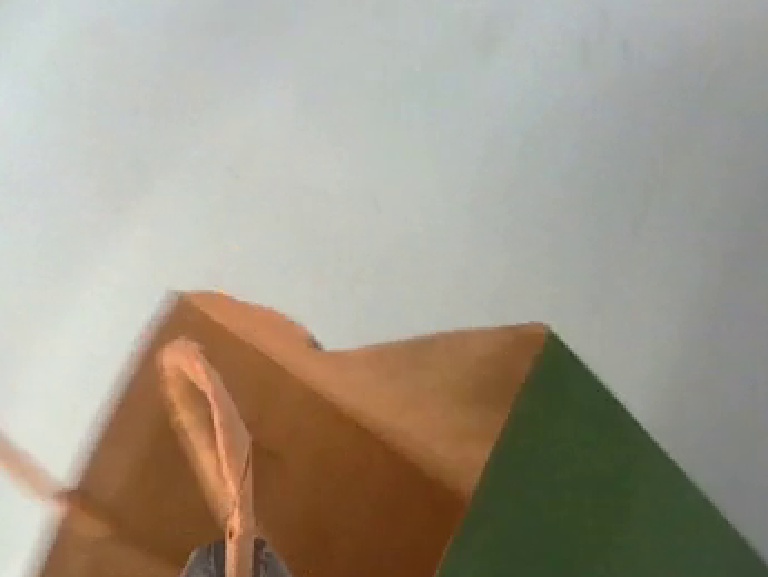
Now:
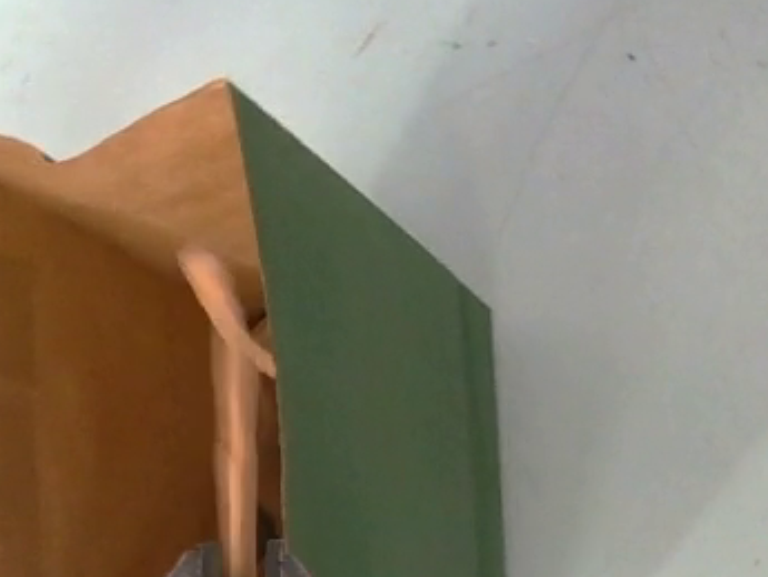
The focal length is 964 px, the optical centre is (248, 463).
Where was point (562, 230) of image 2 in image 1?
[680, 268]
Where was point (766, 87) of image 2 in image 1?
out of view
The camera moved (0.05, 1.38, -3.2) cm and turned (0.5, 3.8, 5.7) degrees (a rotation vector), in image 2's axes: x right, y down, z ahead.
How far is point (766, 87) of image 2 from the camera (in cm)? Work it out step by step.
Same point in image 1: out of view, so can't triangulate
Depth ≈ 45.3 cm
